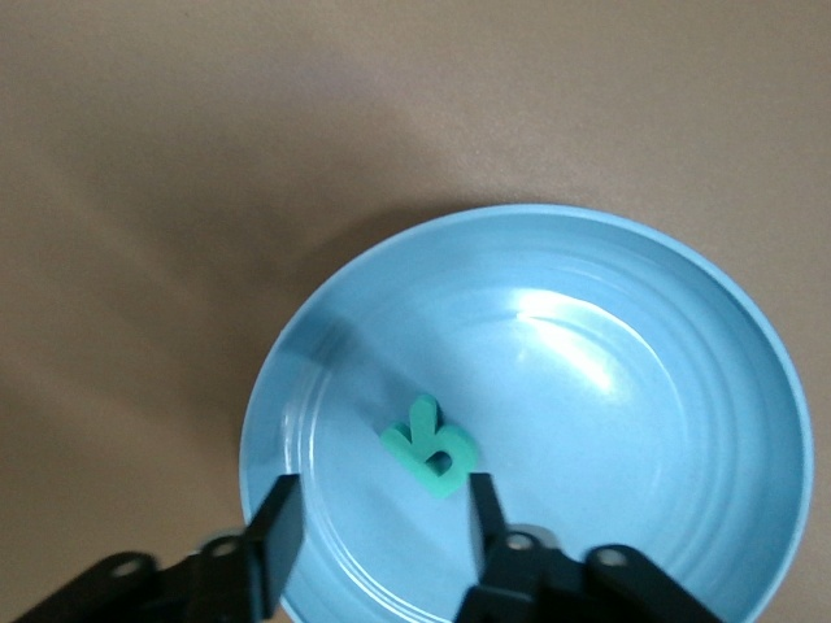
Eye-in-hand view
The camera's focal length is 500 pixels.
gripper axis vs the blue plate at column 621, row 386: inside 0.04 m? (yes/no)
no
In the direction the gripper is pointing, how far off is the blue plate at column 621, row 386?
21 mm
